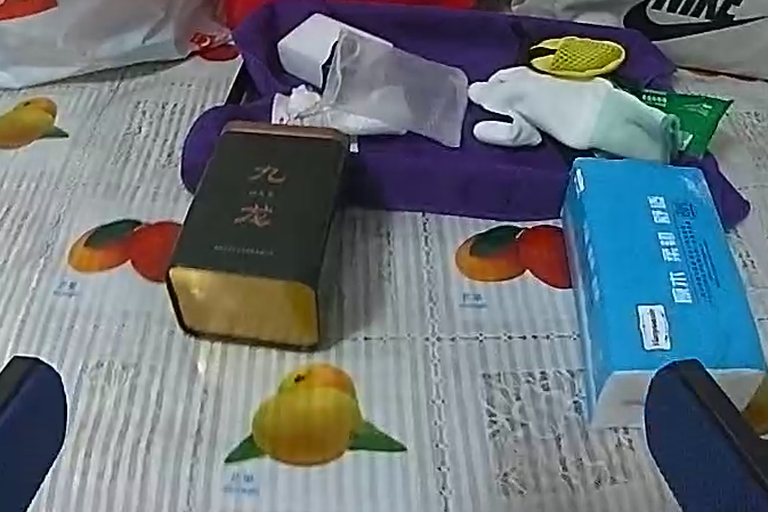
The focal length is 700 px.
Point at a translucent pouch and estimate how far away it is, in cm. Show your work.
Location: (389, 86)
Opposite edges: (329, 65), (463, 114)
Span in pixels = sqrt((463 - 329)^2 + (114 - 65)^2) = 143 px
True span: about 10.7 cm
Distance = focal length * true span / span in pixels = 700 * 10.7 / 143 = 52.4 cm
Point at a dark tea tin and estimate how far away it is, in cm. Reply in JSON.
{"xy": [259, 240], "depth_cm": 35.5}
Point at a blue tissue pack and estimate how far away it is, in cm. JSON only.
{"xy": [663, 286], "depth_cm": 33.3}
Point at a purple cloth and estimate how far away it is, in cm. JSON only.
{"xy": [436, 171], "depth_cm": 44.0}
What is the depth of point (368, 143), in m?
0.51
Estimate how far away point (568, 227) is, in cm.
42.7
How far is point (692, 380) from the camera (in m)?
0.10
